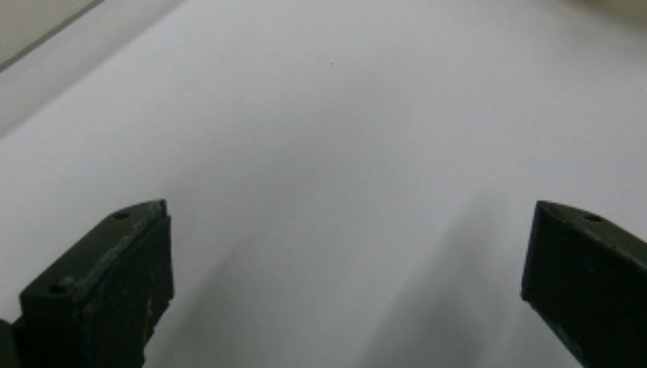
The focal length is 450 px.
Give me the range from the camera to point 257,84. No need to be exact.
14 cm
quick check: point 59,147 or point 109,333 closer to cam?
Point 109,333
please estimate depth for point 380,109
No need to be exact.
14 cm
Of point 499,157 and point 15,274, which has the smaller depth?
Point 15,274
